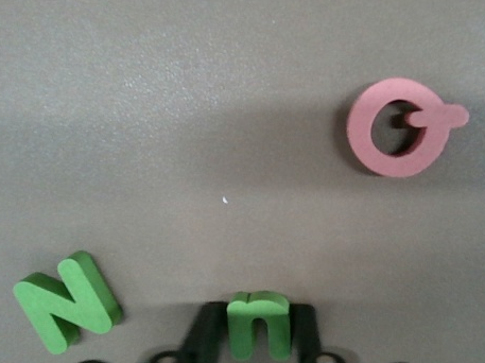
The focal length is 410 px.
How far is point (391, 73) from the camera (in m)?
0.14
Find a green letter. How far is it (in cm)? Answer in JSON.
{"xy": [81, 300], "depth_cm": 15.2}
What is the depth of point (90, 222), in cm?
15.5
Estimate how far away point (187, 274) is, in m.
0.16
